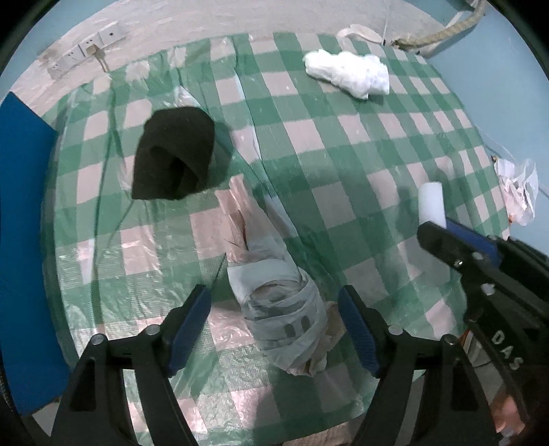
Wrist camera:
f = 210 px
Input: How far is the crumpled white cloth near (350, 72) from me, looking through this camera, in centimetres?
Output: The crumpled white cloth near (350, 72) sits about 15.7 cm away.
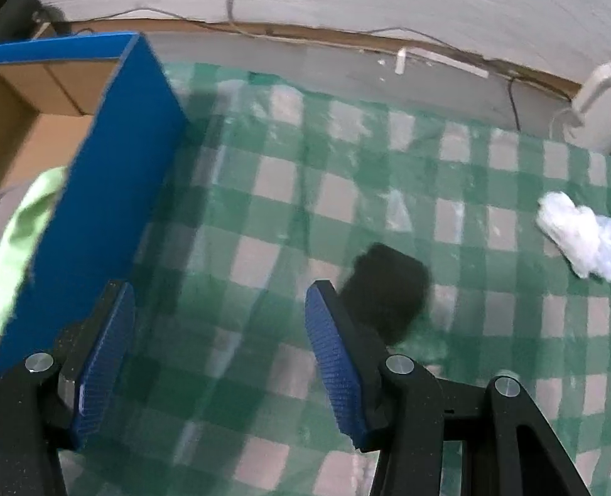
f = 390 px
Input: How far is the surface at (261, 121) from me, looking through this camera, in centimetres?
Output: The surface at (261, 121) sits about 31.1 cm away.
